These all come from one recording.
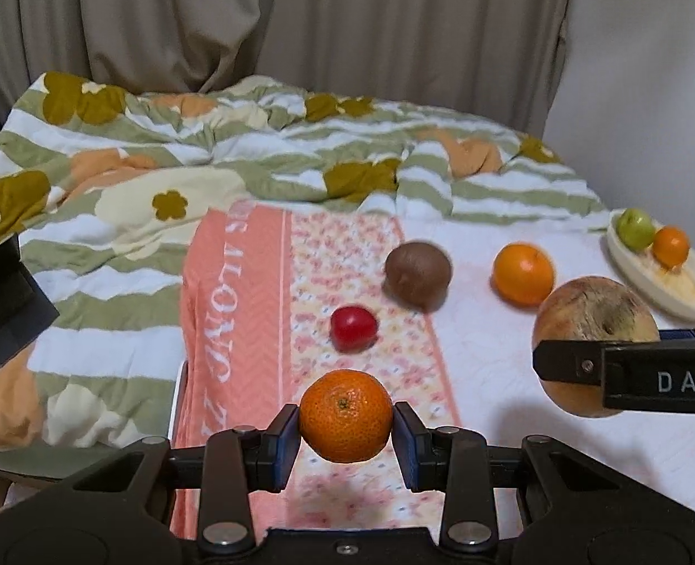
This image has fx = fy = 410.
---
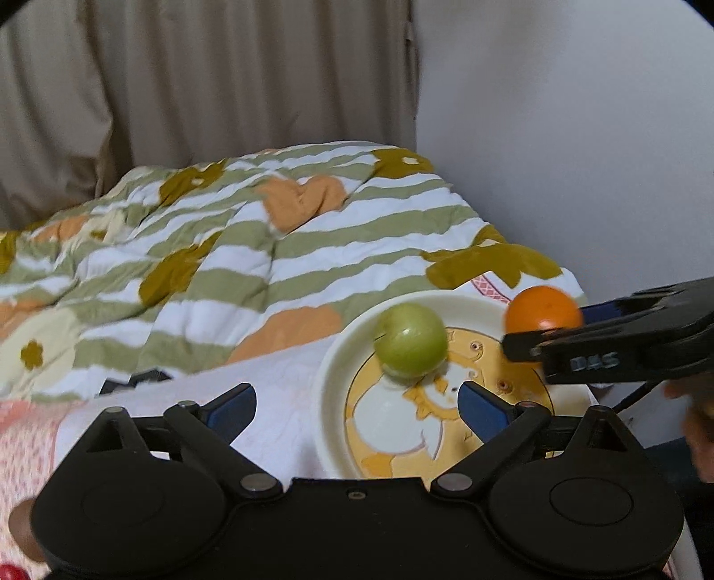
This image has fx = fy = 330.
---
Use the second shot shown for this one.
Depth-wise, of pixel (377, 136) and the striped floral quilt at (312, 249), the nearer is the striped floral quilt at (312, 249).
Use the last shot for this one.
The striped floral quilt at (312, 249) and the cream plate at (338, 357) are 47.9 cm apart.
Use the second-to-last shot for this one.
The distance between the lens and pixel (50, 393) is 43.9 cm.
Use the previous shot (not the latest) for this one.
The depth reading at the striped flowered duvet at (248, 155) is 87.8 cm.
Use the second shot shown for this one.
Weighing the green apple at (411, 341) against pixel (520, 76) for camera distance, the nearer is the green apple at (411, 341).
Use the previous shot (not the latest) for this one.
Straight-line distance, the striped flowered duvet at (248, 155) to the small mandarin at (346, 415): 84.3 cm.
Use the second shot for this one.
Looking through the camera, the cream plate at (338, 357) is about 23.4 cm away.
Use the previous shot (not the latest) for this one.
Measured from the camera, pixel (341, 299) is 32.8 cm away.
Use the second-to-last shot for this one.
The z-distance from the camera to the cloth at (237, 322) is 29.4 cm.
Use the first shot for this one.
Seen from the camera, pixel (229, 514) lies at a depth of 6.4 cm.
